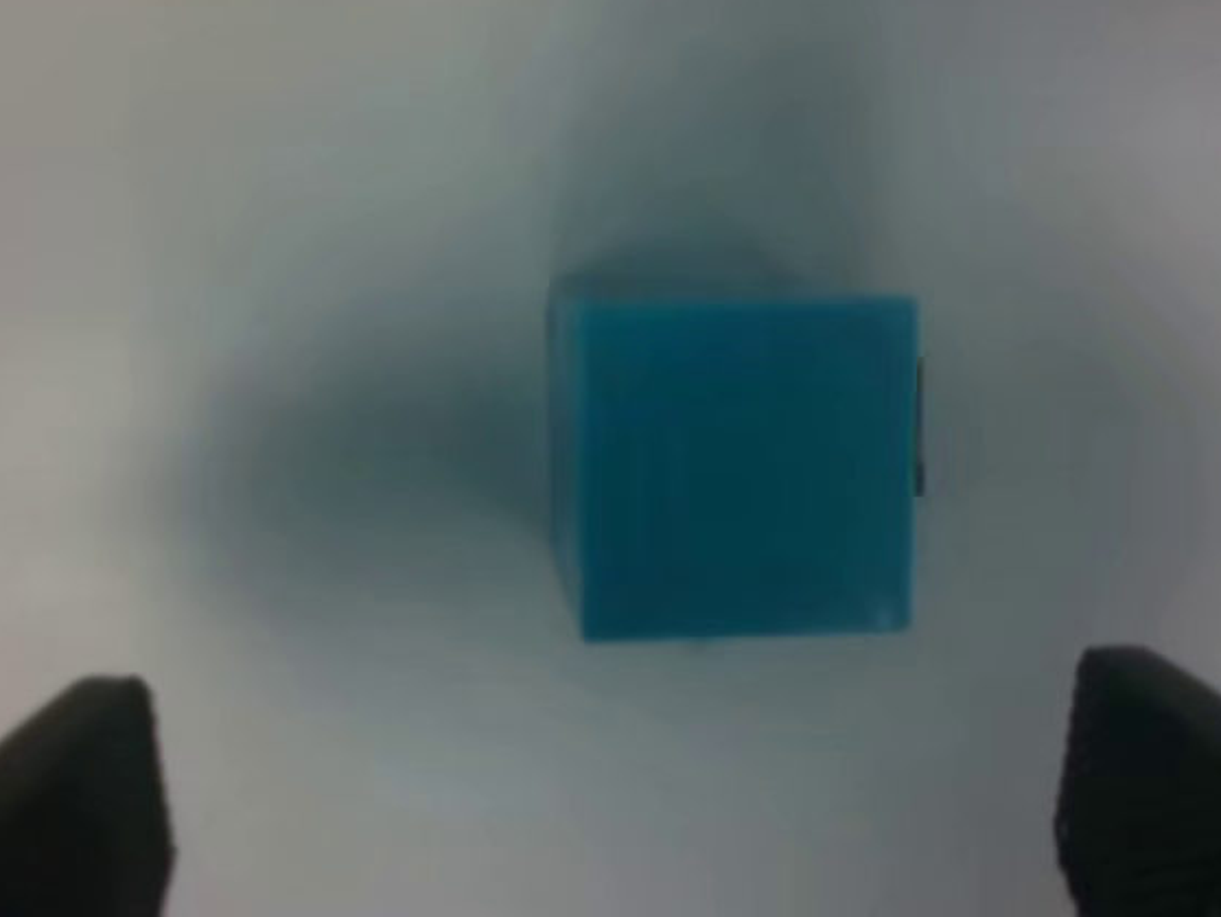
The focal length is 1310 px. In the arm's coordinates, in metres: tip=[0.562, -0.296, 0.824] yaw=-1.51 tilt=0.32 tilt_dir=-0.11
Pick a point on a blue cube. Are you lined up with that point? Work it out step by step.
Blue cube: pixel (736, 460)
Where the gripper would land: (566, 636)
Offset right in the picture ≈ 0.019 m
Offset up in the picture ≈ 0.021 m
Picture right, in the arm's axes = (cos(yaw), sin(yaw)) = (cos(-1.51), sin(-1.51)) = (0.061, -0.998)
Picture up, in the arm's axes = (-sin(yaw), cos(yaw)) = (0.998, 0.061)
Move = offset right * picture right + offset up * picture up = 0.019 * (0.061, -0.998) + 0.021 * (0.998, 0.061) = (0.022, -0.018) m
New position = tip + move = (0.562, -0.296) + (0.022, -0.018) = (0.584, -0.314) m
Length of the move = sqrt(0.022^2 + (-0.018)^2) = 0.028 m
Lined up (within 0.02 m)? 0.028 >= 0.02, so no
